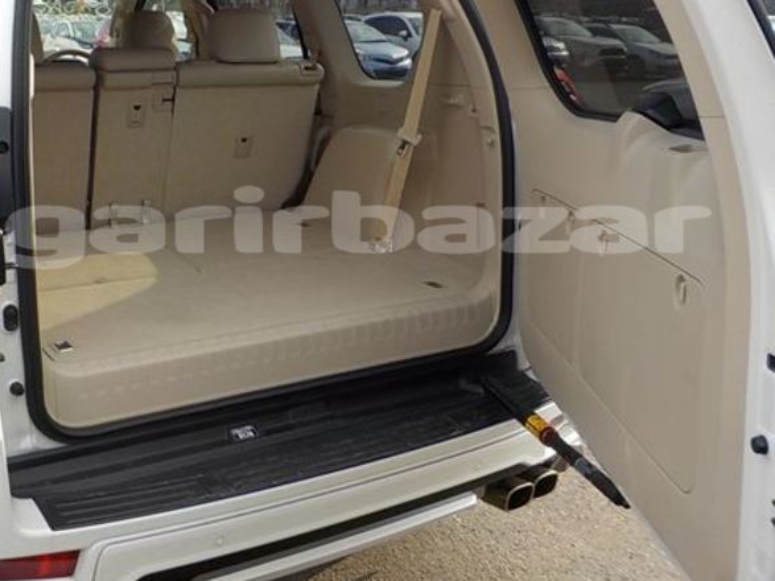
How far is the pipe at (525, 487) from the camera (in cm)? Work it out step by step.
Edge pixels: (482, 501), (559, 471)
Physical size ≈ 21.1 cm
Apparent size = √((559 − 482)² + (501 − 471)²) = 83 px
Focal length ≈ 910 px
Depth = focal length × physical size ÷ apparent size = 910 × 21.1 ÷ 83 = 231.3 cm
